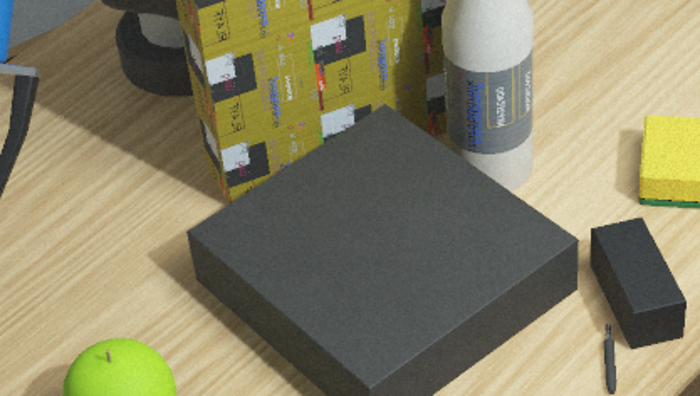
The real-world distance between the spot at pixel column 299, row 148 and the bottle at column 489, row 47 is approximately one hundred seventy millimetres.
The estimated depth of the bottle at column 489, row 47 from the camera is one thousand one hundred twenty-five millimetres.
The photo places the spot at pixel column 546, row 302 at a depth of one thousand one hundred thirty-two millimetres.
Measured from the camera, the spot at pixel column 385, row 182 is one thousand one hundred sixty-six millimetres away.
